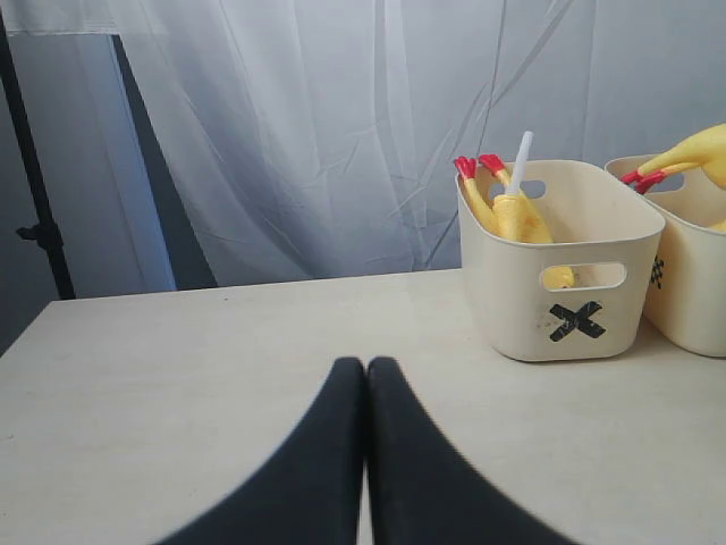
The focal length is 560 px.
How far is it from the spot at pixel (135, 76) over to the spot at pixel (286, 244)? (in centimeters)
36.7 cm.
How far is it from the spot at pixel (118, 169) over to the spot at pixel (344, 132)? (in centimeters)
46.6 cm.
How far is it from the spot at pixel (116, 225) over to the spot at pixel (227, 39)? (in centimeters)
49.3 cm.
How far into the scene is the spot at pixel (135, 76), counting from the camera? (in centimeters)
88.1 cm.
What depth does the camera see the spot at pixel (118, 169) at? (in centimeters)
104.4 cm.
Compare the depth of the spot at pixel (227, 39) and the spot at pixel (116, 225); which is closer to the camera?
The spot at pixel (227, 39).
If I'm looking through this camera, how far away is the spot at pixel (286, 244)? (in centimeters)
102.2 cm.
